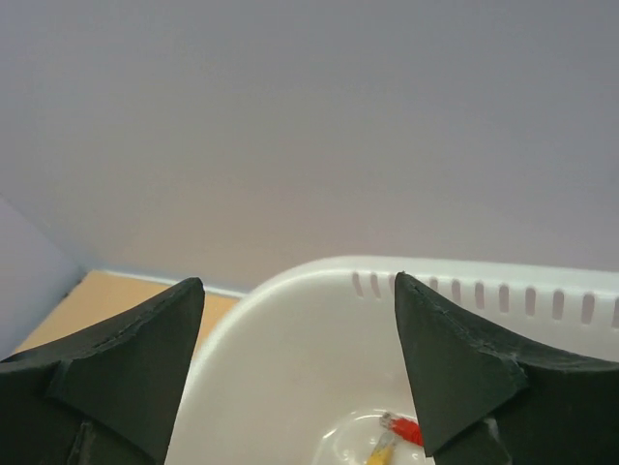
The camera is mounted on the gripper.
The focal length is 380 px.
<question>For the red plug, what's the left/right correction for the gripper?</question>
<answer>right by 7.4 cm</answer>
